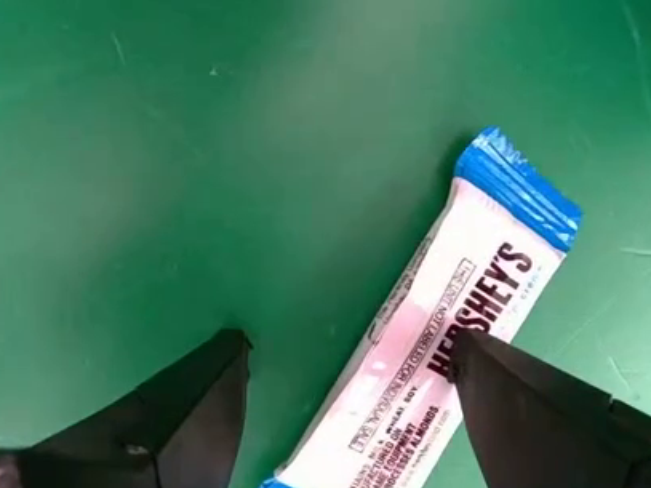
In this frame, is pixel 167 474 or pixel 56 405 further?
pixel 56 405

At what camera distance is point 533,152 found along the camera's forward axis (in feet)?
0.370

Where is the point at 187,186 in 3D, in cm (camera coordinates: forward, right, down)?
(9.8, -2.7, -1.1)

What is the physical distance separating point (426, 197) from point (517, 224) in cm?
2.0

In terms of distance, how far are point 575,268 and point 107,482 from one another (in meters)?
0.106

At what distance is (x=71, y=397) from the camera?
0.320 ft

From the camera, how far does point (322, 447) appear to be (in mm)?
108

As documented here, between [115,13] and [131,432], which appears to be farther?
[115,13]

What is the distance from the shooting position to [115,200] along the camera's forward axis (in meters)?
0.095

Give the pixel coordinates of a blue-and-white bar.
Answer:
(431, 356)

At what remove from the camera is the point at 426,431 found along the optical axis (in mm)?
112

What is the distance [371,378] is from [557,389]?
3.9 cm

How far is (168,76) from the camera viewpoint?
0.095 m

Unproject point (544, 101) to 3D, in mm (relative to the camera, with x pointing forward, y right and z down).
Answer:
(112, 45, -30)

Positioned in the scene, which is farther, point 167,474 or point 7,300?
point 7,300

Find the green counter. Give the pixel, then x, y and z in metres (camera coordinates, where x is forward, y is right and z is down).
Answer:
[15, 162], at (0.091, -0.057, -0.015)

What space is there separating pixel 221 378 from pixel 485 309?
60mm

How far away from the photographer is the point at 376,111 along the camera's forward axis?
104 mm

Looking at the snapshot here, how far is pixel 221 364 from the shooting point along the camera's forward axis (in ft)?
0.279
